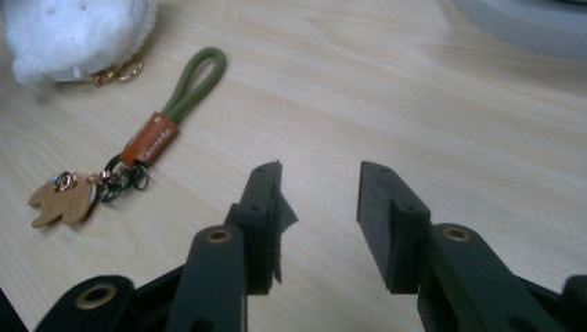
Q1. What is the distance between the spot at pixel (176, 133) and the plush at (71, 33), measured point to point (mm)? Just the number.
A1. 135

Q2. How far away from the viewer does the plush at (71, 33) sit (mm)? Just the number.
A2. 239

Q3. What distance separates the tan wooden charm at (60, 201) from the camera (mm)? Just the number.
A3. 198

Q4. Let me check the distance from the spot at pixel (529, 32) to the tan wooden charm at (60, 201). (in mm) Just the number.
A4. 297

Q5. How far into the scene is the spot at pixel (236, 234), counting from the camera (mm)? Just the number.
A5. 70

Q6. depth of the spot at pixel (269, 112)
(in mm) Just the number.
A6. 191

